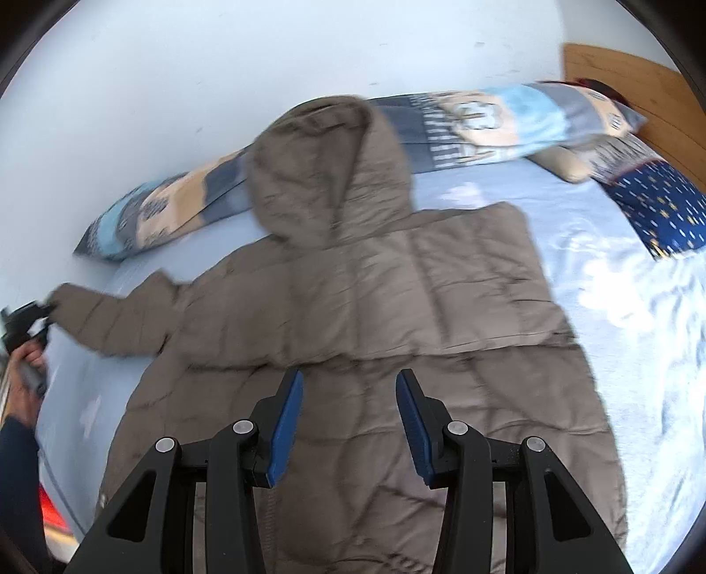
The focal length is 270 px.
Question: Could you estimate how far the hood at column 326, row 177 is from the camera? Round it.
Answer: 47 cm.

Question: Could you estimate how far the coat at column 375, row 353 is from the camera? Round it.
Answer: 22 cm.

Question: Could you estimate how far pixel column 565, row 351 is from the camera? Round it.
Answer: 17 cm.

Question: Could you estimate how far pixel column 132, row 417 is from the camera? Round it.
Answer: 24 cm.

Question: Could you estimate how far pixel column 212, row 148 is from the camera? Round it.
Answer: 91 cm.

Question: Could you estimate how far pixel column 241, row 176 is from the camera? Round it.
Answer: 59 cm.

